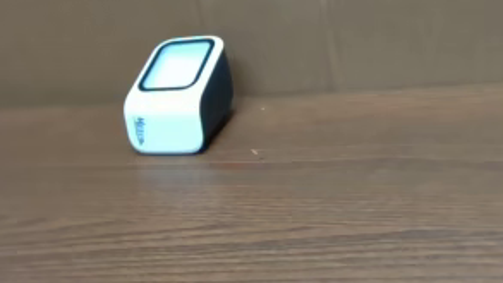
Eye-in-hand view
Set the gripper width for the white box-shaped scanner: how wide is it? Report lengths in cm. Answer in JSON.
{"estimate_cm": 11.4}
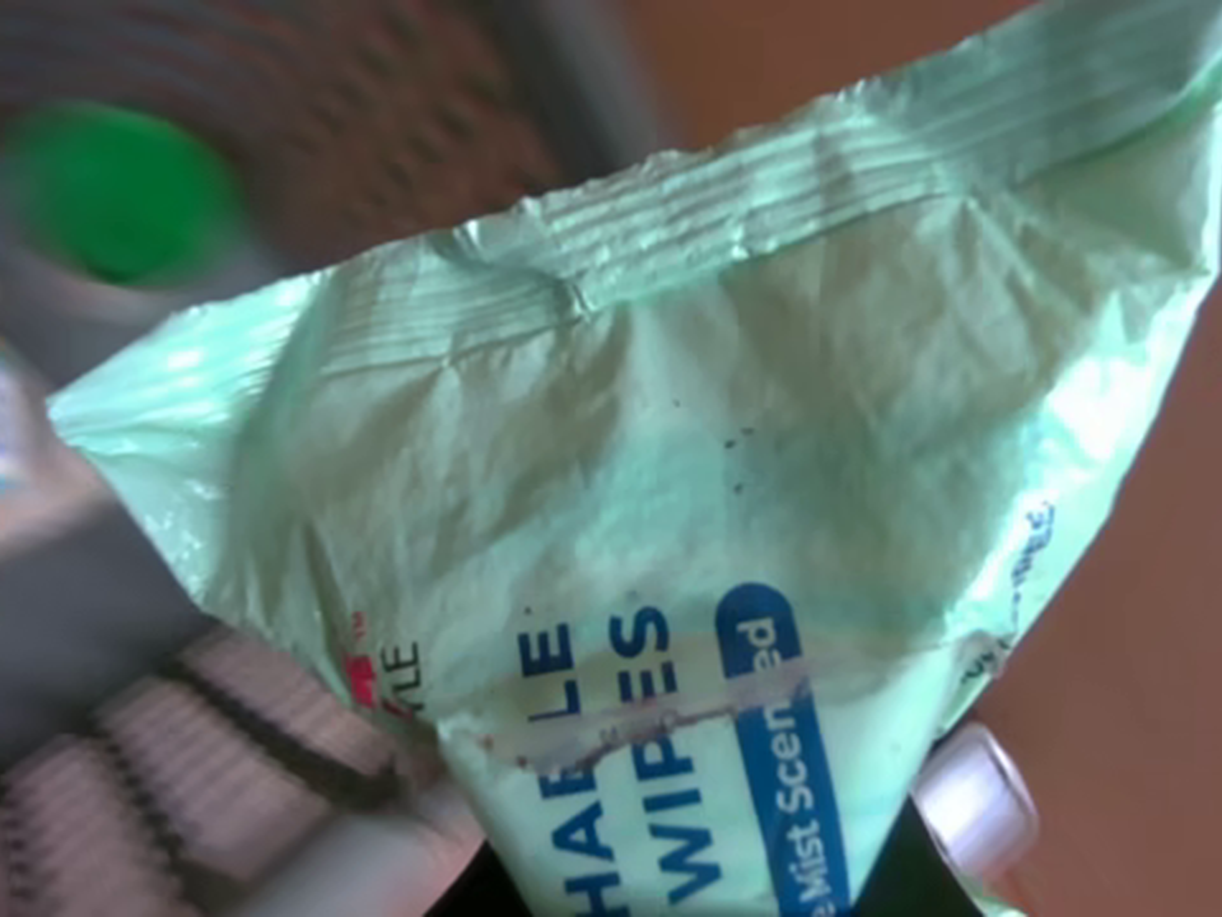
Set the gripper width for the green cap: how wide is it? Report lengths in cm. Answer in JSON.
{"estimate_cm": 6.5}
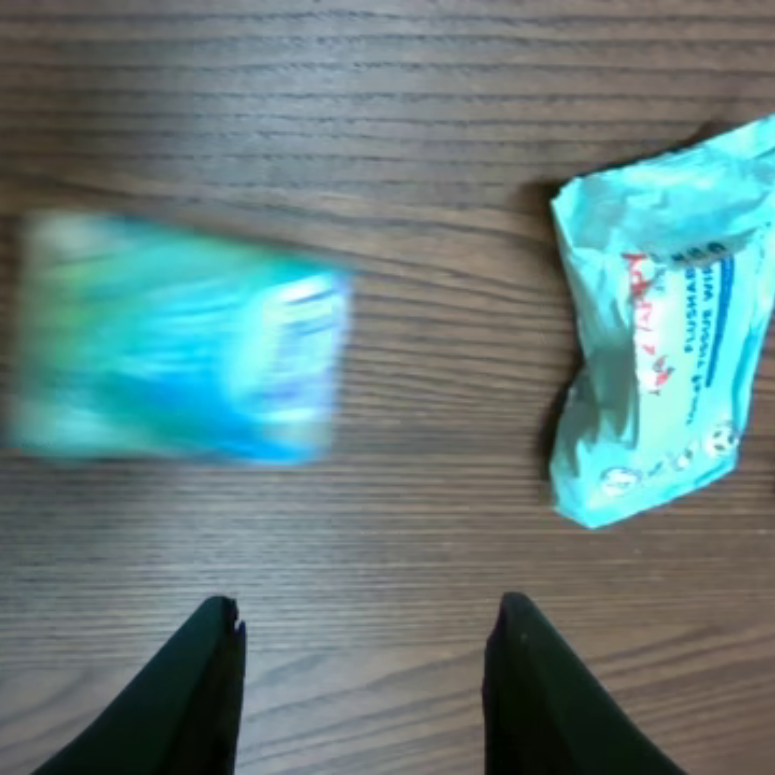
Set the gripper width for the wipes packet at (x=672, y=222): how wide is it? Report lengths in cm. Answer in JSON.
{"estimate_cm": 6.3}
